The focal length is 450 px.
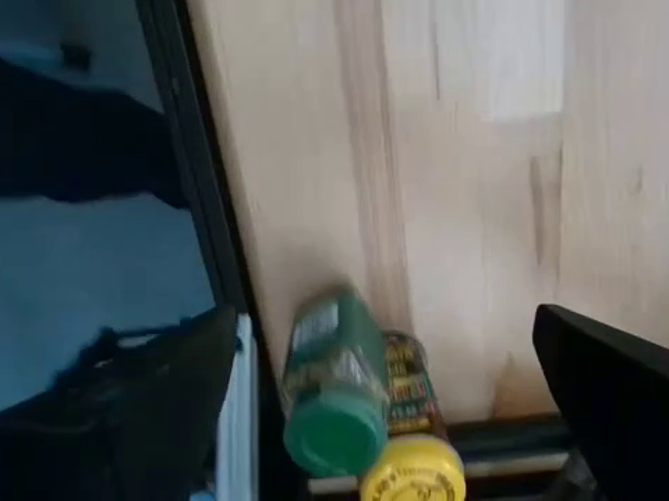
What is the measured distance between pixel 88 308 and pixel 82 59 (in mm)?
154

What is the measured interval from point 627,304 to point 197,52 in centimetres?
30.0

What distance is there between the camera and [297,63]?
0.787ft

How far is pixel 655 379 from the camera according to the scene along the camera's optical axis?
69 mm

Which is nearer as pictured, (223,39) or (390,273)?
(223,39)

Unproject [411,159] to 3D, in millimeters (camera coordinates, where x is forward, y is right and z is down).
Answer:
(257, 45, -52)

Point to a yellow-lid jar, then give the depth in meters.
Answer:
(417, 471), 0.204 meters

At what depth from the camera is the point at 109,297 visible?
0.295m

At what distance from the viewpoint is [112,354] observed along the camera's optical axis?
1.025 feet

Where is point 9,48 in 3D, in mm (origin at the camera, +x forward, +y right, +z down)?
(244, -174, -109)

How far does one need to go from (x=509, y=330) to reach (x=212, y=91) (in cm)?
23.5

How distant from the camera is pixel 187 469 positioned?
7.8 cm

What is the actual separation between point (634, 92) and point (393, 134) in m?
0.131

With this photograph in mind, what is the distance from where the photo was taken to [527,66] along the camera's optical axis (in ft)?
0.772

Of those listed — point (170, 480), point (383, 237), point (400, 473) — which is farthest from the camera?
point (383, 237)

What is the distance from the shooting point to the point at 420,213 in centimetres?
26.8

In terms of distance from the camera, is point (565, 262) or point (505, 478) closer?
point (565, 262)

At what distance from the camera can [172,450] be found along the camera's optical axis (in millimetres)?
73
